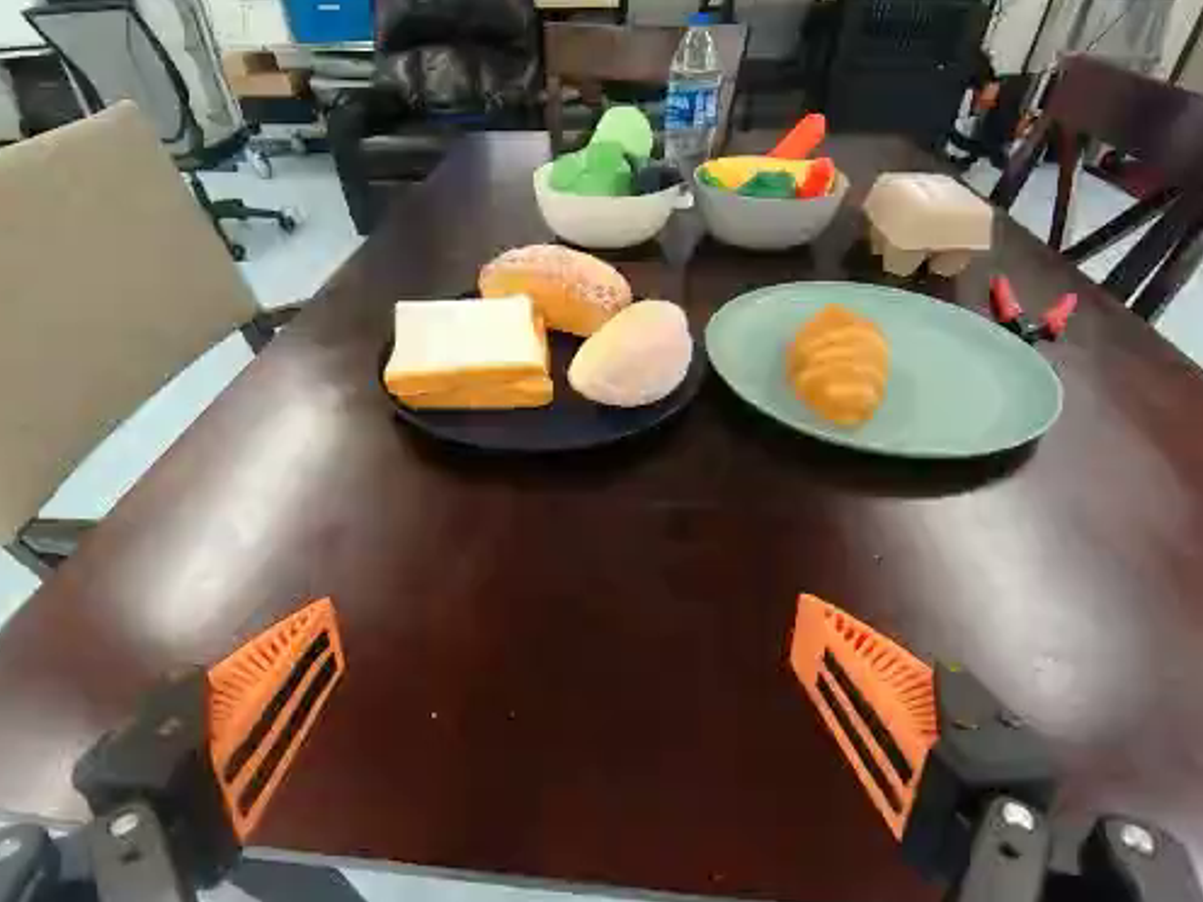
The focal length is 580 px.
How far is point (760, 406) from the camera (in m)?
0.407
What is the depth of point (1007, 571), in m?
0.316
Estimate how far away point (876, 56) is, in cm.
276.7
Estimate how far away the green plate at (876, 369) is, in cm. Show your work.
Real size ~ 25.4 cm
Opposite edges: (706, 345), (1059, 396)
Size in pixels = sqrt((1059 - 706)**2 + (396 - 345)**2) = 357 px
Distance from the camera = focal length * real size / size in pixels = 580 * 25.4 / 357 = 41.3 cm
